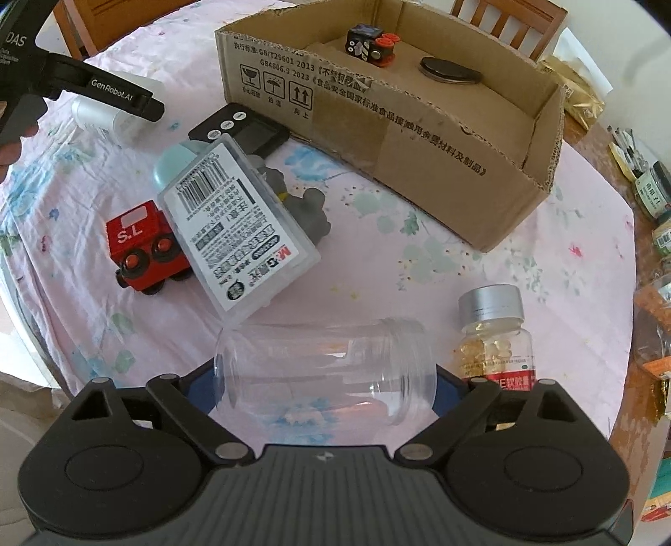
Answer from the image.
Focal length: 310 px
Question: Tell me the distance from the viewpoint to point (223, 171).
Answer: 14.3 cm

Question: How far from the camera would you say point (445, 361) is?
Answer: 17.4 cm

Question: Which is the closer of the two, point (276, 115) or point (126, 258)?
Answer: point (126, 258)

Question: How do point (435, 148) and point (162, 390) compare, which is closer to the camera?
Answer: point (162, 390)

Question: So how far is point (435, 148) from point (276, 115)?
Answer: 12.6 cm

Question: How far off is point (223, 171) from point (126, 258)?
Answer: 7.2 cm

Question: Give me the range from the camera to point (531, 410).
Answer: 6.4 cm

